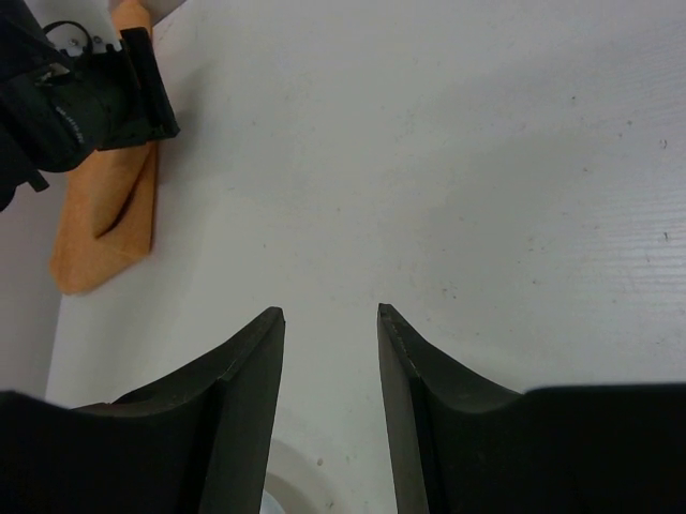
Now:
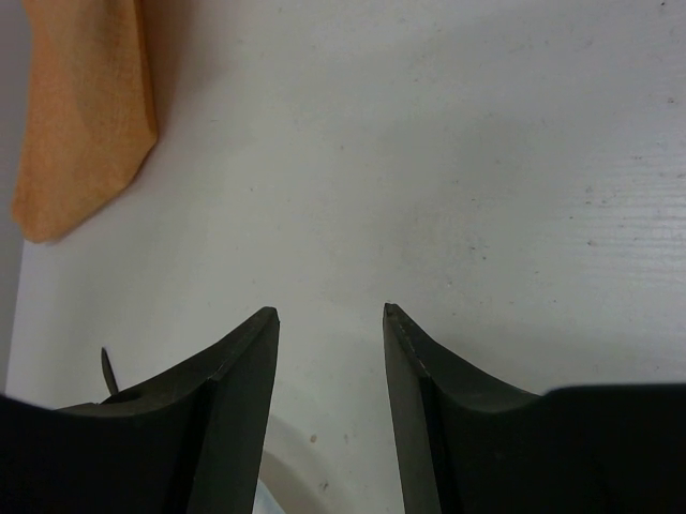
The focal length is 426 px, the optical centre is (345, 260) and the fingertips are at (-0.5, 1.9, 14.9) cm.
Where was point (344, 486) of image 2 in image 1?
[347, 504]
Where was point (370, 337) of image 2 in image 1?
[366, 370]
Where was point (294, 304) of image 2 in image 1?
[301, 338]
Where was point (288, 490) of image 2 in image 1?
[297, 510]
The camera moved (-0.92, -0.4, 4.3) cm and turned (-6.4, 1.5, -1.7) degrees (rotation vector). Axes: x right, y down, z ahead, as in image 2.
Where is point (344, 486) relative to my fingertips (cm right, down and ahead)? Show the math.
Match in image 1: (347, 504)
Lens distortion: small
With the camera's turn undone = (347, 504) rotated by (6.4, -1.5, 1.7) degrees = (330, 444)
Shift in y = 444 − 486 = -42 px
Pixels from centre = 444 − 260 = 184 px
Depth = (focal length × move down − pixels from centre × move ahead) ÷ shift = (426 × (-0.4) − 184 × 4.3) ÷ (-42) = (-170.4 − 791.2) ÷ (-42) = -961.6 ÷ (-42) = 22.9 cm
Right of the camera ≈ 0.0 cm
Down from the camera ≈ 12.3 cm
From the fingertips = (right, down, depth) − fingertips = (0.0, 12.3, 22.9) − (-0.5, 1.9, 14.9) = (0.5, 10.4, 8.0) cm
Is that point where the fingertips would close? no
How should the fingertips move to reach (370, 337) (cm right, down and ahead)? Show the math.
Match in image 1: (366, 370)
Lens distortion: small
With the camera's turn undone = (366, 370) rotated by (6.4, -1.5, 1.7) degrees = (352, 321)
Shift in x = 352 − 370 = -18 px
Pixels from centre = 352 − 345 = 7 px
Depth = (focal length × move right − pixels from centre × move ahead) ÷ shift = (426 × (-0.92) − 7 × 4.3) ÷ (-18) = (-391.92 − 30.1) ÷ (-18) = -422.02 ÷ (-18) = 23.4 cm
Right of the camera = (x − centre x) × depth ÷ focal length = (370 − 345) × 23.4 ÷ 426 = 1.4 cm
Down from the camera = (y − centre y) × depth ÷ focal length = (337 − 260) × 23.4 ÷ 426 = 4.2 cm
From the fingertips = (right, down, depth) − fingertips = (1.4, 4.2, 23.4) − (-0.5, 1.9, 14.9) = (1.9, 2.3, 8.5) cm
Is that point where the fingertips would close? no
